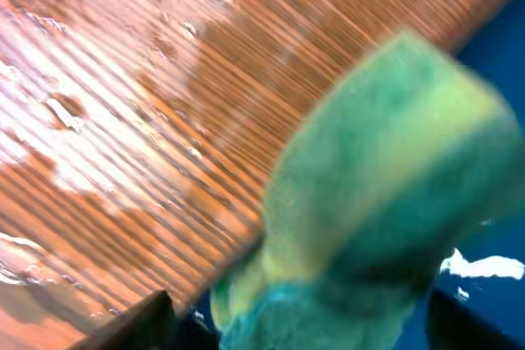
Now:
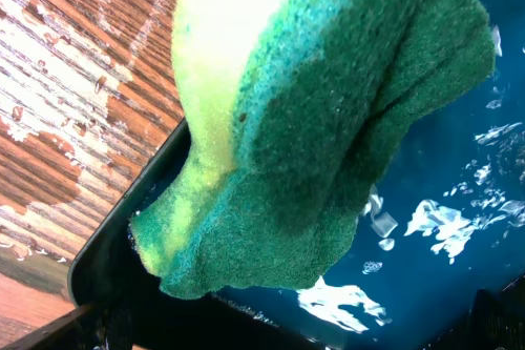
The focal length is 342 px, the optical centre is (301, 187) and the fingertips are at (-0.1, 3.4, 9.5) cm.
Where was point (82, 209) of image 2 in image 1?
[151, 275]
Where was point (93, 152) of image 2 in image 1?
[171, 229]
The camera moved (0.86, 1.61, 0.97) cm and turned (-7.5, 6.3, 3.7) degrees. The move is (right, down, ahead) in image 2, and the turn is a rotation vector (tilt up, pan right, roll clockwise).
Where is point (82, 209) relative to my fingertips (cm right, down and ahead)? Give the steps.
Same point in image 1: (151, 275)
Lens distortion: small
With the camera's turn undone = (151, 275) rotated by (7.5, -6.3, -3.7) degrees = (113, 243)
Parallax in y = 243 - 209 = 34 px
Pixels from centre = 243 - 187 = 56 px
Depth = (focal length * move down - pixels from centre * move ahead) / parallax = (342 * 1.61 - 56 * 0.97) / 34 = (550.62 - 54.32) / 34 = 496.3 / 34 = 14.6 cm
Right of the camera = (x - centre x) * depth / focal length = (82 - 301) * 14.6 / 342 = -9.3 cm
Down from the camera = (y - centre y) * depth / focal length = (209 - 187) * 14.6 / 342 = 0.9 cm
Offset = (right, down, depth) - fingertips = (-9.3, 0.9, 14.6) - (-0.1, 3.4, 9.5) = (-9.2, -2.5, 5.1) cm
If I closed now, would that point be between the fingertips? no
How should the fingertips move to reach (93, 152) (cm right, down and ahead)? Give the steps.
Same point in image 1: (171, 229)
Lens distortion: small
With the camera's turn undone = (171, 229) rotated by (7.5, -6.3, -3.7) degrees = (129, 195)
Parallax in y = 195 - 152 = 43 px
Pixels from centre = 195 - 187 = 8 px
Depth = (focal length * move down - pixels from centre * move ahead) / parallax = (342 * 1.61 - 8 * 0.97) / 43 = (550.62 - 7.76) / 43 = 542.86 / 43 = 12.6 cm
Right of the camera = (x - centre x) * depth / focal length = (93 - 301) * 12.6 / 342 = -7.7 cm
Down from the camera = (y - centre y) * depth / focal length = (152 - 187) * 12.6 / 342 = -1.3 cm
Offset = (right, down, depth) - fingertips = (-7.7, -1.3, 12.6) - (-0.1, 3.4, 9.5) = (-7.6, -4.7, 3.1) cm
If I closed now, would that point be between the fingertips? no
